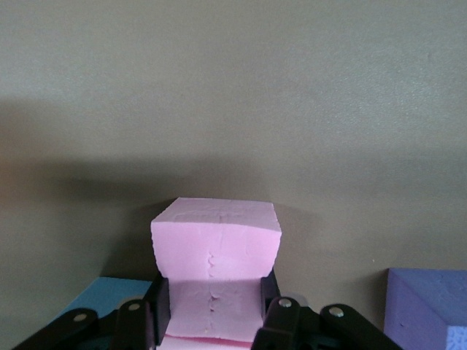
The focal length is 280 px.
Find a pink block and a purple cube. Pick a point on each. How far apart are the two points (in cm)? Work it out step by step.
Pink block: at (216, 246), depth ≈ 13.2 cm
Purple cube: at (425, 319), depth ≈ 15.0 cm
Difference across the image ≈ 12.0 cm
Depth difference = 15.0 − 13.2 = 1.8 cm
Distance = √(difference across the image² + depth difference²) = √(12.0² + 1.8²) = 12.1 cm
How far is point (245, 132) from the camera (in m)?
0.183
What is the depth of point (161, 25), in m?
0.177
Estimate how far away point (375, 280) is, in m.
0.192
